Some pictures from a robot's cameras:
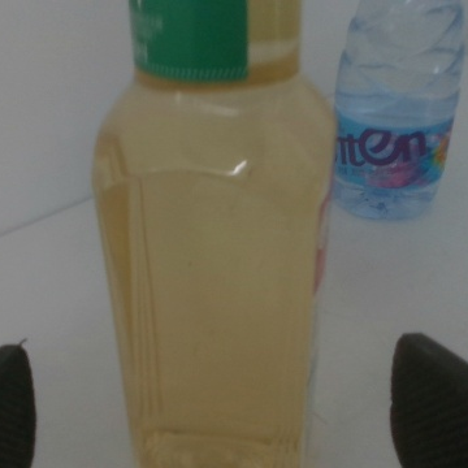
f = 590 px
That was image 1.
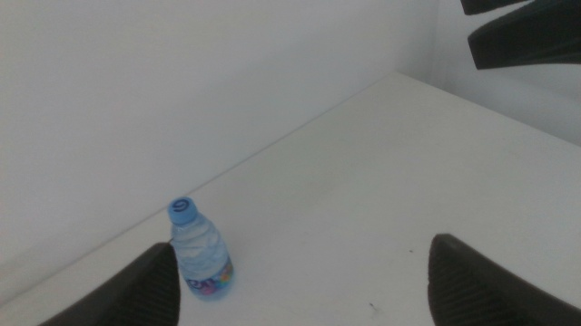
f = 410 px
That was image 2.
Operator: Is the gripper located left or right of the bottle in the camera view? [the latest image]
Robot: right
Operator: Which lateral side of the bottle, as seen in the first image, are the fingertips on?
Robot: left
